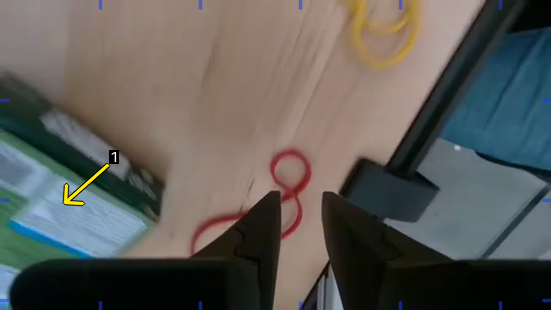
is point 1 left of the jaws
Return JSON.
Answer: {"answer": true}
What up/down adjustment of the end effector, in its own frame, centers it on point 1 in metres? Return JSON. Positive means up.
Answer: {"up_m": 0.009}
